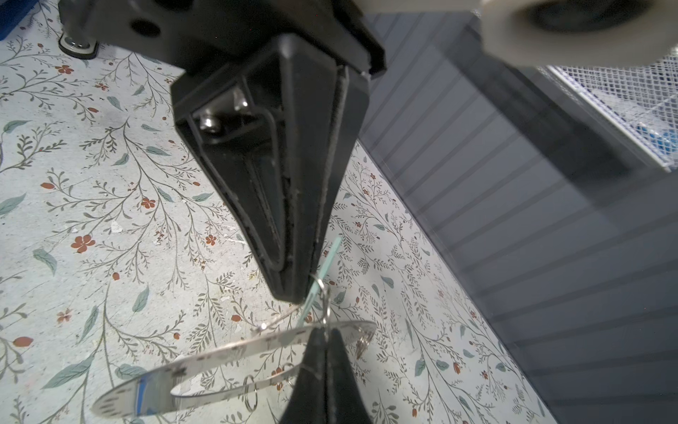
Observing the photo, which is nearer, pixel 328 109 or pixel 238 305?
pixel 328 109

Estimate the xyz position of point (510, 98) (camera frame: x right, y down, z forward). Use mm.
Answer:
(364, -198, 467)

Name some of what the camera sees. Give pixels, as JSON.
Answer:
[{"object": "keyring", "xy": [219, 358]}]

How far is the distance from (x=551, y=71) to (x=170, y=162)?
1.842 feet

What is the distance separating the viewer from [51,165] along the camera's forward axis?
0.903 feet

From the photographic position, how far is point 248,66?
66mm

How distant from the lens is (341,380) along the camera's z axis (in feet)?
0.22

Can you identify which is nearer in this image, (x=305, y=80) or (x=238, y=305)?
(x=305, y=80)

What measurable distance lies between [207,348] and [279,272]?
0.23 meters

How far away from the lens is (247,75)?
67 millimetres

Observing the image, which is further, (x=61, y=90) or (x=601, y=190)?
(x=601, y=190)

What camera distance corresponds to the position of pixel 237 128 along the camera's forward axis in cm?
8.9

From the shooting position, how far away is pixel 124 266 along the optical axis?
0.26 meters

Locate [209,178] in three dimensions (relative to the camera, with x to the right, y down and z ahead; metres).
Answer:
(-0.048, -0.010, 0.097)

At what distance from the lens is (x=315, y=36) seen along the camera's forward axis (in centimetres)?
6.6

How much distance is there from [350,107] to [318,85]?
18mm

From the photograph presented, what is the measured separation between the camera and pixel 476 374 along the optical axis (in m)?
0.43

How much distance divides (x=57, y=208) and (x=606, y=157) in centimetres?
76.7
